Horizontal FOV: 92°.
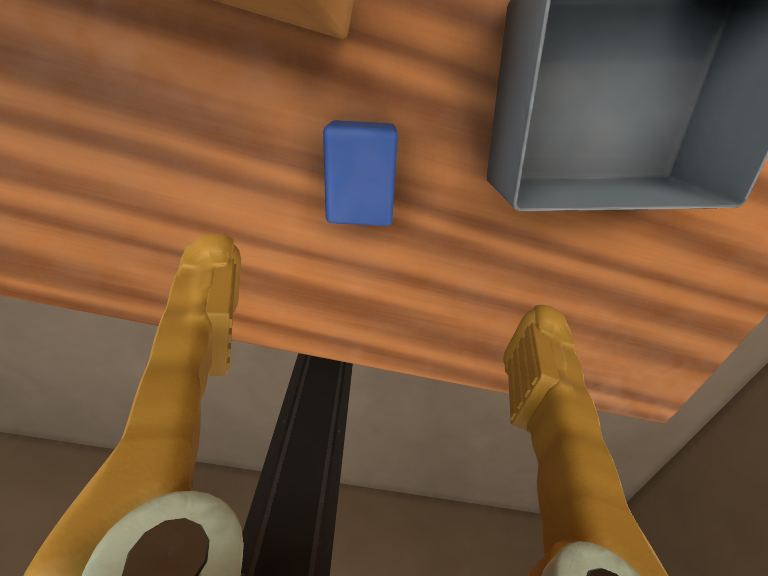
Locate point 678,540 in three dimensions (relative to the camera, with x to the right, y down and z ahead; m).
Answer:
(1.232, 1.056, 1.540)

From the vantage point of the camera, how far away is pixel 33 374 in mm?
1398

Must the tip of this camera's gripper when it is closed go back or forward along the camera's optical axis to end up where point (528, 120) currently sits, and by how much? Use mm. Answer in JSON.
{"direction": "forward", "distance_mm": 91}

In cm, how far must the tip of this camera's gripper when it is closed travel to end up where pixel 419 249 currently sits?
22.8

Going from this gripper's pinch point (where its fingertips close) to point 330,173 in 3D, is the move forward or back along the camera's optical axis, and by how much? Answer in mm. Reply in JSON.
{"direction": "forward", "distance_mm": 144}

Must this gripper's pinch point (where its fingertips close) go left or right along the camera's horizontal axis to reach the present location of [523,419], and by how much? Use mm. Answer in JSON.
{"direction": "right", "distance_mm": 42}

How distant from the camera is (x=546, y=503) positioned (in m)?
0.085

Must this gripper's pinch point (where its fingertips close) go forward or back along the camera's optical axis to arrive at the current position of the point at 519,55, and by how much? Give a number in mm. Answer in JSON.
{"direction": "forward", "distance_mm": 103}

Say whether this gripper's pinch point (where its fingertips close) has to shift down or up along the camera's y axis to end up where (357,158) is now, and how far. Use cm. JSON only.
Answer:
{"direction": "up", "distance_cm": 10.2}

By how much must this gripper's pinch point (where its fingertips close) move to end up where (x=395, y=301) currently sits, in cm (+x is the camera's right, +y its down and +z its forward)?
(1.2, 0.8, 25.1)

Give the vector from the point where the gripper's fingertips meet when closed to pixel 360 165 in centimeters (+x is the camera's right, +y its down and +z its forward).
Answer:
(-1.7, -9.8, 14.2)

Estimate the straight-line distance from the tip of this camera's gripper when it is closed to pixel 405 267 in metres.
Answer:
0.234

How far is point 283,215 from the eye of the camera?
1.116ft

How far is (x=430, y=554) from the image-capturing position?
1.571 m

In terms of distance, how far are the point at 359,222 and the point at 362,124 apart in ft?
0.242

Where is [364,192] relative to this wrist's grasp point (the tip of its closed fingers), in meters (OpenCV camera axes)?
(-0.015, -0.080, 0.152)

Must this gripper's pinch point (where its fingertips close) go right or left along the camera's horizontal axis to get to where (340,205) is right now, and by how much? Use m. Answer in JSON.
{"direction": "left", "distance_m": 0.034}

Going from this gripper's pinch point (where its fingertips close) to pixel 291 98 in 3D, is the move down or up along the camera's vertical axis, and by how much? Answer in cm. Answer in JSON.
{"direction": "up", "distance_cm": 15.6}

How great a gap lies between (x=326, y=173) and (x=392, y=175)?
5.0cm

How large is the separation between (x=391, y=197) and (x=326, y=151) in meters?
0.060
